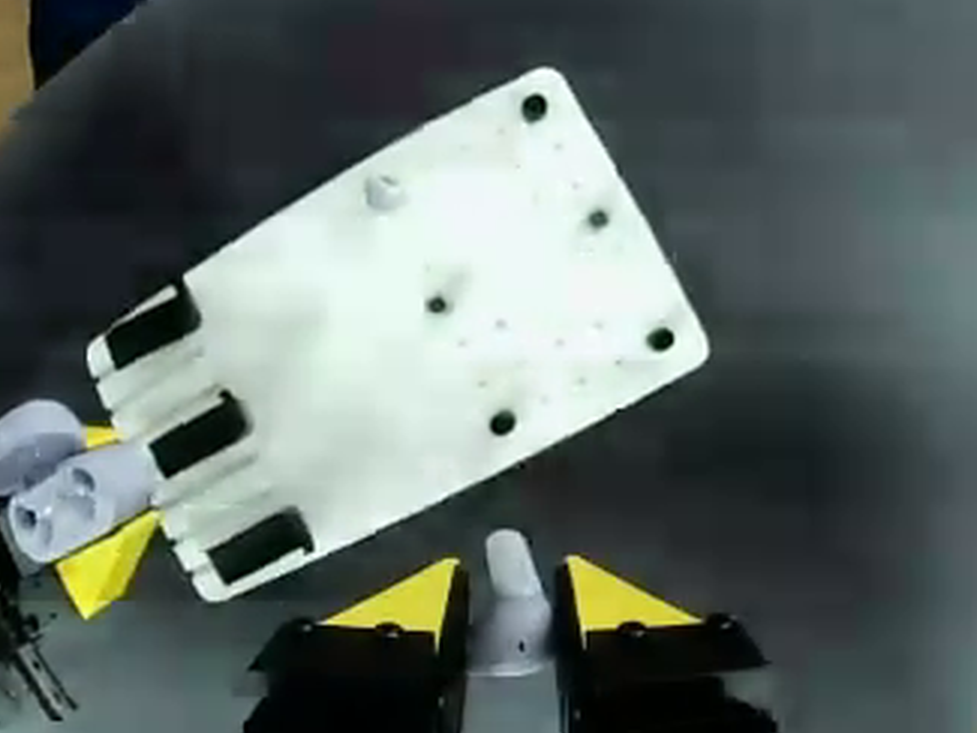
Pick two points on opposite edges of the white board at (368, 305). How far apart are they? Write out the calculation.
True size ≈ 15.9 cm
Edge pixels: (310, 196), (465, 487)
Size in pixels = √((465 − 310)² + (487 − 196)²) = 330 px
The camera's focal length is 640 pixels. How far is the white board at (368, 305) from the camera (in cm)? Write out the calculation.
Distance = focal length × true size ÷ size in pixels = 640 × 15.9 ÷ 330 = 30.8 cm
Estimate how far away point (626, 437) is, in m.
0.294
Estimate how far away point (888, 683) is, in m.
0.293
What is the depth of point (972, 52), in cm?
28.5
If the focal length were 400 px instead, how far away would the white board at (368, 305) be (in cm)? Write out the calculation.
Distance = focal length × true size ÷ size in pixels = 400 × 15.9 ÷ 330 = 19.3 cm
